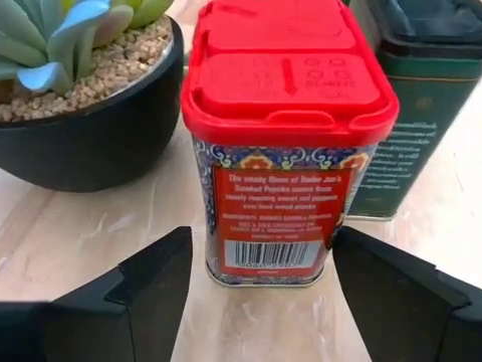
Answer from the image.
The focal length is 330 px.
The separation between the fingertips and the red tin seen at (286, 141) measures 1.9 inches.
